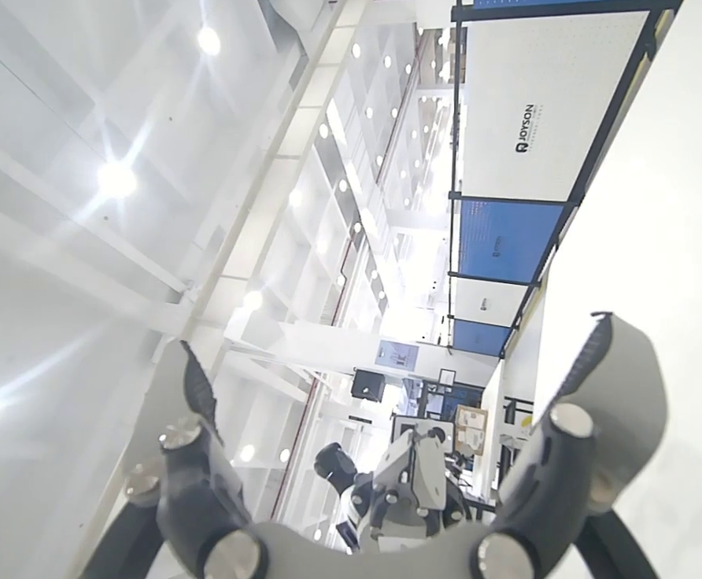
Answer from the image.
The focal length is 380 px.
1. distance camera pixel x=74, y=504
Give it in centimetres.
Roughly 531.2 centimetres
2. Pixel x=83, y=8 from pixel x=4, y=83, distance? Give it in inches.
Roughly 61.2 inches
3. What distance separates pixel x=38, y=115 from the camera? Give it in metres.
Roughly 4.985 metres
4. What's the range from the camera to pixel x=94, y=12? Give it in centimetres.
Roughly 543.7 centimetres
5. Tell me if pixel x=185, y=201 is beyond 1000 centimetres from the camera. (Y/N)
N
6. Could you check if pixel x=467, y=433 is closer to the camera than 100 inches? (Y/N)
Y
